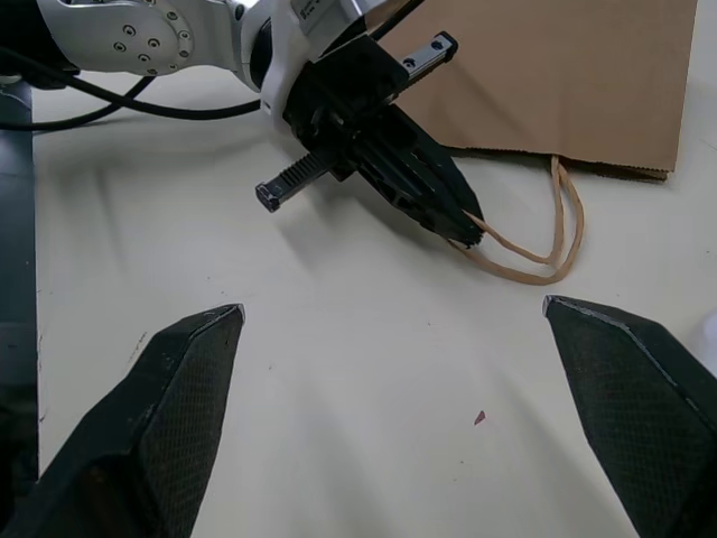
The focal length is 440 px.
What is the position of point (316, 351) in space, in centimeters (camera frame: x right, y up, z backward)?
(-1.6, -3.8, -20.0)

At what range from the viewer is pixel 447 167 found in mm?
204

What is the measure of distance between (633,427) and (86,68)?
293 mm

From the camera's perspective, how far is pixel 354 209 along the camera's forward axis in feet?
0.80

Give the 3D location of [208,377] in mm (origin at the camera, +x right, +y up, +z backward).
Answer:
(-26, -20, -80)

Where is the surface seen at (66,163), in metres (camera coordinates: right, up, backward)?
(-0.179, 0.066, -0.274)

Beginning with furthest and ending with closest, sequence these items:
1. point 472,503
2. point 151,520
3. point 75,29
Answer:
point 75,29 → point 472,503 → point 151,520

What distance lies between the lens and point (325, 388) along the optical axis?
0.19 metres

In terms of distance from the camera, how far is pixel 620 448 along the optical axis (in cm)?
7.5

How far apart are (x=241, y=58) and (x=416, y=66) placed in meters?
0.10

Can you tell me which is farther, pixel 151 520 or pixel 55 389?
pixel 55 389

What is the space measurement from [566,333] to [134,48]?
25.0 cm

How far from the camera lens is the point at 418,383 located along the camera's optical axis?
19.0cm

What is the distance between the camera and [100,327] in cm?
21.0

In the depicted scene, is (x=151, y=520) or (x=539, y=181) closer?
(x=151, y=520)

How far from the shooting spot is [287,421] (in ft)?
0.60

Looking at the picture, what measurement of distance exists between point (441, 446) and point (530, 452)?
1.34 inches

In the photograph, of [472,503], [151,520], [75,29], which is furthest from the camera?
[75,29]

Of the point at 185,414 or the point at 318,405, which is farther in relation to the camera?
the point at 318,405

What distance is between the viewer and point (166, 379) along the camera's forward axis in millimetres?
65

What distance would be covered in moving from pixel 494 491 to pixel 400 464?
3.6cm

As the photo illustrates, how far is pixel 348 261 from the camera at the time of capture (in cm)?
22.8

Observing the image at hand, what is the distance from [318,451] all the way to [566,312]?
119mm
